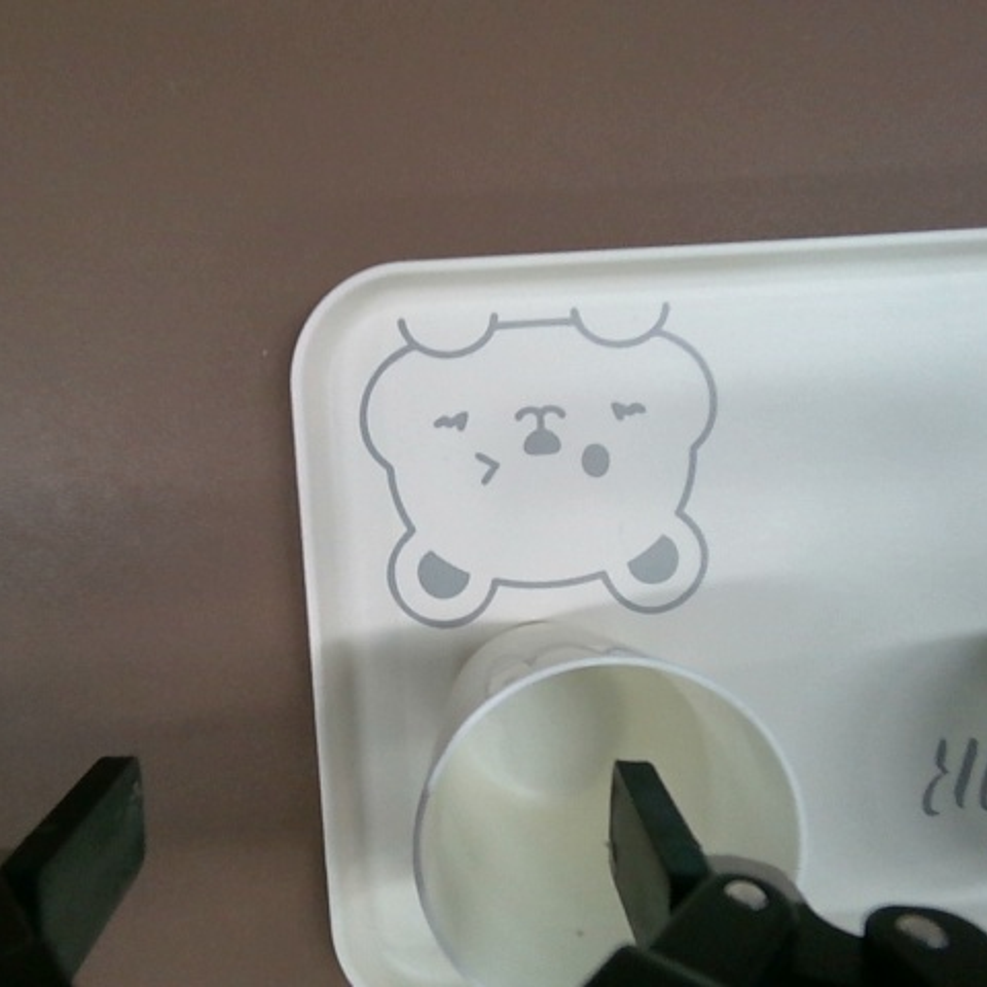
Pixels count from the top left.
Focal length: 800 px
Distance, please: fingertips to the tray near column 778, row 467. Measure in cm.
15.2
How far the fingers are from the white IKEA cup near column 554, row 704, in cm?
8.7
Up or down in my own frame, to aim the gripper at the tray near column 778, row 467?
up
